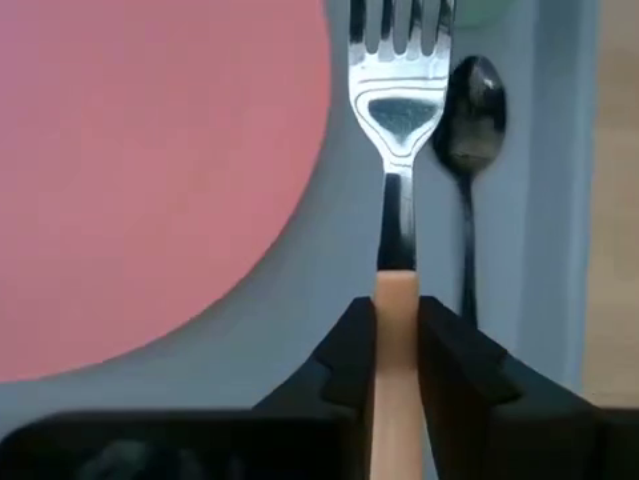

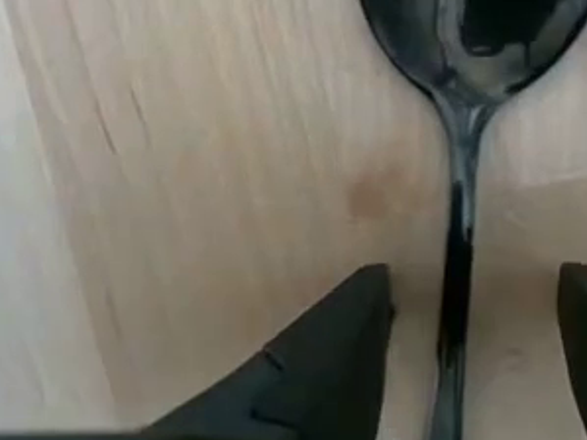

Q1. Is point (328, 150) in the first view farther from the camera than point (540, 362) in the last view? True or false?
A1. True.

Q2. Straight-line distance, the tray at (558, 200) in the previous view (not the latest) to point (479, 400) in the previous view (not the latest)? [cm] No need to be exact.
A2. 17cm.

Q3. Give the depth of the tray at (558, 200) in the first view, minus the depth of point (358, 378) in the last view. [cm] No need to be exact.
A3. 12cm.

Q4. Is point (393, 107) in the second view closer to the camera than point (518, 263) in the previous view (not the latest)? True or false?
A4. True.

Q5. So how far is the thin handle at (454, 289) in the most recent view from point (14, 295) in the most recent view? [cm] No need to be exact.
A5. 7cm.

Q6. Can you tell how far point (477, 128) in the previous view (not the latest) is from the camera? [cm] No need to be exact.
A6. 20cm.

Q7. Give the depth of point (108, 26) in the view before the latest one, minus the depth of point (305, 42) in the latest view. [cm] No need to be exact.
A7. 10cm.

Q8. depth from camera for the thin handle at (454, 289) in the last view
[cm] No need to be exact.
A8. 10cm.

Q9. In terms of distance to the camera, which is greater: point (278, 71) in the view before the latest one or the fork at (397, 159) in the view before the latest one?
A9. Point (278, 71) in the view before the latest one.

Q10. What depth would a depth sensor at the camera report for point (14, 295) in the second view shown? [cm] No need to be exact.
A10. 11cm.

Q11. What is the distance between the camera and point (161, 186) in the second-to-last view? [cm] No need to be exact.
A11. 20cm.

